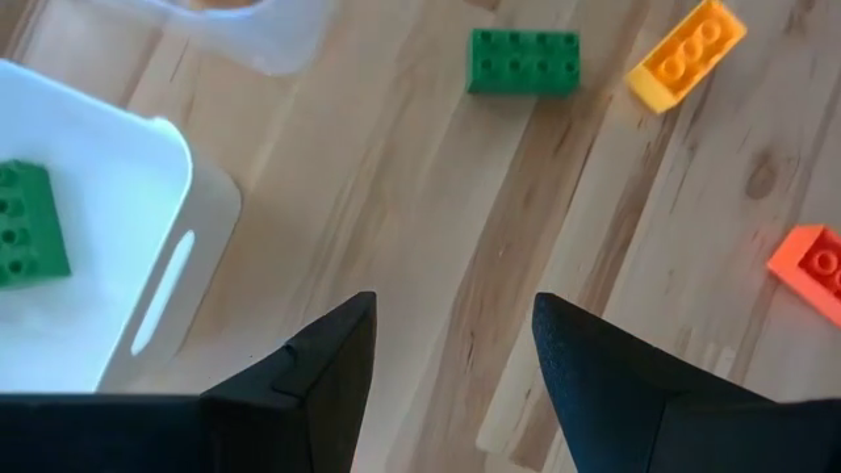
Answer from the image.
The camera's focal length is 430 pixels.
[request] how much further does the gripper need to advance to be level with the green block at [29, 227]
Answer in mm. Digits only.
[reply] 114
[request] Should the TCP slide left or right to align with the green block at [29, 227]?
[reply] left
